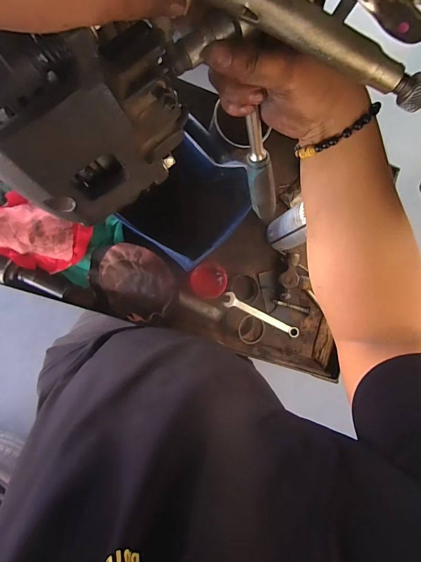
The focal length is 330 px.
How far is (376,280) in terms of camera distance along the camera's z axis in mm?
301

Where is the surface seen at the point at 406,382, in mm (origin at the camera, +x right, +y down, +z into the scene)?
(171, 88, 284)

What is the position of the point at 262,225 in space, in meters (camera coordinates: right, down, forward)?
(0.106, -0.114, 0.664)

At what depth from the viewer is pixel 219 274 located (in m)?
0.596

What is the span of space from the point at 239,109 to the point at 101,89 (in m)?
0.139

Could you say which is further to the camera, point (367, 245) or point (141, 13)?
point (367, 245)

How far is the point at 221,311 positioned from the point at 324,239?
338mm

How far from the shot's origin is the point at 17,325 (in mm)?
1347

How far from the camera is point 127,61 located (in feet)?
0.611

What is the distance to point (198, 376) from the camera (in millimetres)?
356

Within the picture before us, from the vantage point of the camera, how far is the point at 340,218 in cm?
29.2

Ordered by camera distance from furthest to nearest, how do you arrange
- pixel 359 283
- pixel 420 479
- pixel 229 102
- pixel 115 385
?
pixel 115 385
pixel 359 283
pixel 229 102
pixel 420 479

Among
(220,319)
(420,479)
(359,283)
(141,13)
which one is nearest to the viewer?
(141,13)

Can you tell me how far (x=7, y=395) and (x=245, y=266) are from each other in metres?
1.226

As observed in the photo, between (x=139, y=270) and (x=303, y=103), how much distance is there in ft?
1.311

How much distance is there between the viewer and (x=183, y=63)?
0.228m

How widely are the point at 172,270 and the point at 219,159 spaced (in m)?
0.216

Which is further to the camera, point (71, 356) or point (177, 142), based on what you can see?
point (71, 356)

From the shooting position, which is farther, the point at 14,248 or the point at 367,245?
the point at 14,248

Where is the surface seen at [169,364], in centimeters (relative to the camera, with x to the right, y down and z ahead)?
(-4.8, 9.8, 38.1)

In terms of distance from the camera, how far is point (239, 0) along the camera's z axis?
15.5 centimetres

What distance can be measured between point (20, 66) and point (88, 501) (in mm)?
265

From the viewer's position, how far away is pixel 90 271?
22.27 inches
